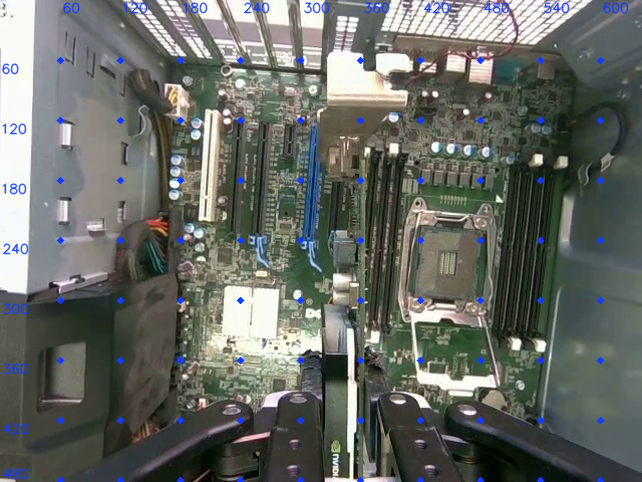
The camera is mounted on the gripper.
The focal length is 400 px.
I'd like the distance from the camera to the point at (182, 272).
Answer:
Approximately 31.5 cm
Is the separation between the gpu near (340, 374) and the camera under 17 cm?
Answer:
Yes
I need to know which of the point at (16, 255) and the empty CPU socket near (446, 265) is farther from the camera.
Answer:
The empty CPU socket near (446, 265)
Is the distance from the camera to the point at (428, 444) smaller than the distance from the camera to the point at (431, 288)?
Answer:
Yes
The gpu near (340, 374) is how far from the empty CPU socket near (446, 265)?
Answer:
Approximately 21.7 cm
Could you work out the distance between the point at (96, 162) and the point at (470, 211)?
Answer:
Approximately 27.1 cm
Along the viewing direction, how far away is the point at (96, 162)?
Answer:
Approximately 22.8 cm
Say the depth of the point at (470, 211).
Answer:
Approximately 32.3 cm
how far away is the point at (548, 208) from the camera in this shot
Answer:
Approximately 32.1 cm
